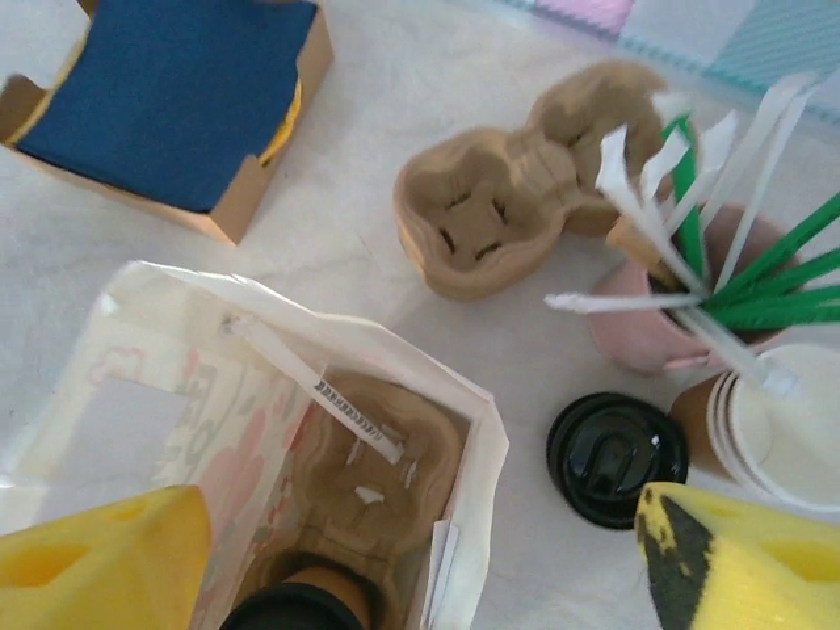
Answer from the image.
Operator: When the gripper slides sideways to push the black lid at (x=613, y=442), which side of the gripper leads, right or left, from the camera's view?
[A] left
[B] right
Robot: [B]
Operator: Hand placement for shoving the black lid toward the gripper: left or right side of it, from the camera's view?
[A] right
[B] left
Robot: [A]
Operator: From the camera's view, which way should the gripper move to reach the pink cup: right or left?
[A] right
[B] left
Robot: [A]
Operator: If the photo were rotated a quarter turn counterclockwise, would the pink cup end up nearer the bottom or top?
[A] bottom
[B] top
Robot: [B]
